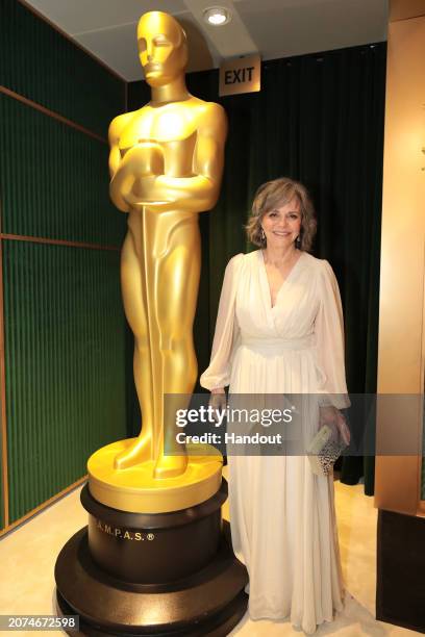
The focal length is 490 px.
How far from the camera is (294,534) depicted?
5.51 feet

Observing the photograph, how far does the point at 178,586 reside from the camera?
1.76 m

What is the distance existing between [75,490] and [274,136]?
2445 millimetres

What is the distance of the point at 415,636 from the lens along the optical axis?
1.74 m

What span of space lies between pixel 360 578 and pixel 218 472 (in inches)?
31.0

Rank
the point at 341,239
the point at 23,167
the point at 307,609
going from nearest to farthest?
the point at 307,609
the point at 23,167
the point at 341,239

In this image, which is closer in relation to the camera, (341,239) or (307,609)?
(307,609)

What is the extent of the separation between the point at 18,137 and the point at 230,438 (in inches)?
70.2

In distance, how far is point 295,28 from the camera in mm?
2609

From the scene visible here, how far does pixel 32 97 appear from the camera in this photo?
2.49 meters

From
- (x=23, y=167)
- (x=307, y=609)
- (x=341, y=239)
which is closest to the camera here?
(x=307, y=609)

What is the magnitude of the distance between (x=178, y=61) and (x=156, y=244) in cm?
73

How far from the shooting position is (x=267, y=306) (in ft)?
5.49

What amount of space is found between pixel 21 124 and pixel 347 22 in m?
1.76

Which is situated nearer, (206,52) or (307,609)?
(307,609)

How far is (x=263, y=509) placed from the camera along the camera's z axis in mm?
1698

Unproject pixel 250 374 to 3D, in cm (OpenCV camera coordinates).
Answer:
(14, 20, 174)

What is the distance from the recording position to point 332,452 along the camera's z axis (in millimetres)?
1615

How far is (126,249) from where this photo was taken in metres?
2.02

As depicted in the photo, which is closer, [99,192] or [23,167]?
[23,167]

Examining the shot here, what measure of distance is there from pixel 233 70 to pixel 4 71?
1.27 metres

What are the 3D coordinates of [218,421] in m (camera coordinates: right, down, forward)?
(0.02, 0.40, 1.88)

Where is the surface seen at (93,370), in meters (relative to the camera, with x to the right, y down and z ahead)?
(-0.75, 0.32, 3.04)
